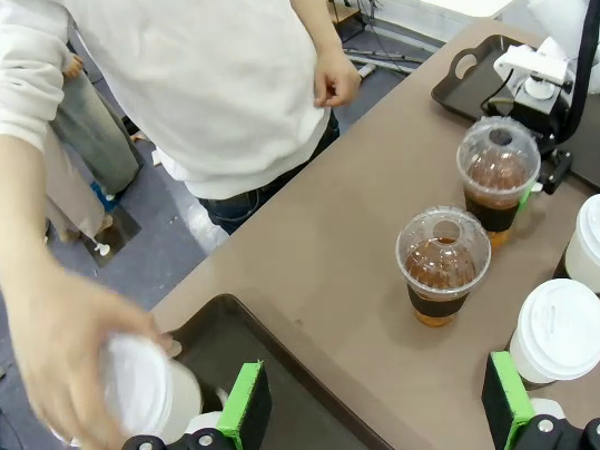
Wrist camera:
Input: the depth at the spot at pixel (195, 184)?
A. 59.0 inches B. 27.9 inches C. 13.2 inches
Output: B. 27.9 inches
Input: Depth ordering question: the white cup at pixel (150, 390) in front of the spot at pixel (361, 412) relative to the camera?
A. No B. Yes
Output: B. Yes
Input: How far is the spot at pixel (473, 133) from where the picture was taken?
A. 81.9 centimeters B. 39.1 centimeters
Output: B. 39.1 centimeters
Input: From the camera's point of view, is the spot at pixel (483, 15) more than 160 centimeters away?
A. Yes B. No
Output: B. No
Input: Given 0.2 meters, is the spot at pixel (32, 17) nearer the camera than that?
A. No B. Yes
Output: A. No
